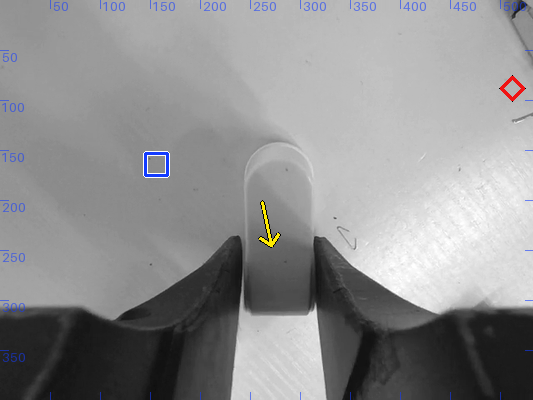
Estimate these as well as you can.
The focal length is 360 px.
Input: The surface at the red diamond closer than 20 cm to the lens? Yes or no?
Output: Yes
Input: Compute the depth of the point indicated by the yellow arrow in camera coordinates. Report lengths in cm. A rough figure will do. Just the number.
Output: 12
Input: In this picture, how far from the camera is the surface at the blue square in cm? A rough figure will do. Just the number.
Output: 15
